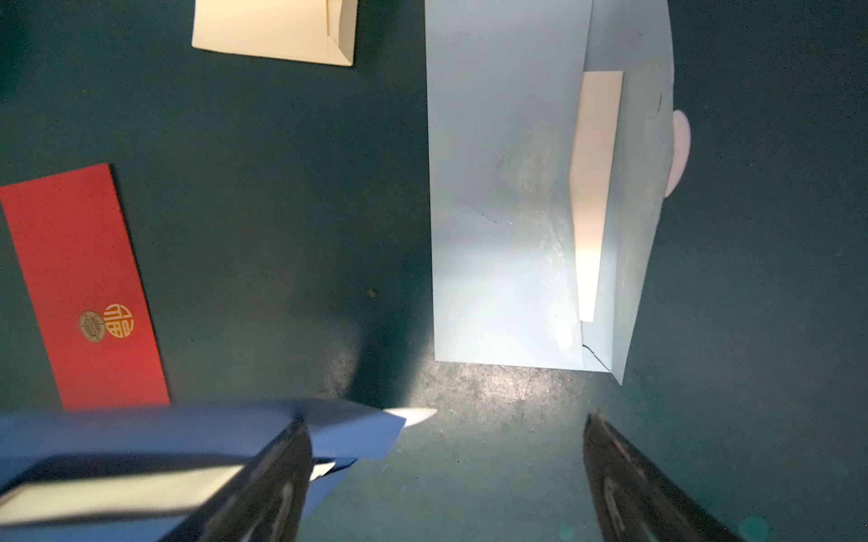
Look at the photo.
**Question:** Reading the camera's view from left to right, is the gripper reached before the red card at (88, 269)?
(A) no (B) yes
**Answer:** (A)

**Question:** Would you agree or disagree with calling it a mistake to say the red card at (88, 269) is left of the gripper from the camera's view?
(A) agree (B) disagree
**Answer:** (B)

